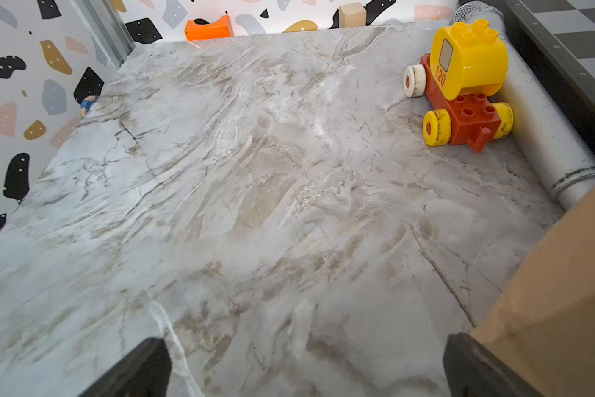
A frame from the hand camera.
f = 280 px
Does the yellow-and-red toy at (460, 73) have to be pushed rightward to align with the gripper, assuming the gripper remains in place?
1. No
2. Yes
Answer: 1
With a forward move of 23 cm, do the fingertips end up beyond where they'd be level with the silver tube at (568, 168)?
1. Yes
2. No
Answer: 1
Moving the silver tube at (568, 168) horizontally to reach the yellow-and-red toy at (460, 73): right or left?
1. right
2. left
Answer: 2
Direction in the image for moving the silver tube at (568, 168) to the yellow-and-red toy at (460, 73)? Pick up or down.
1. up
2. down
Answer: 1
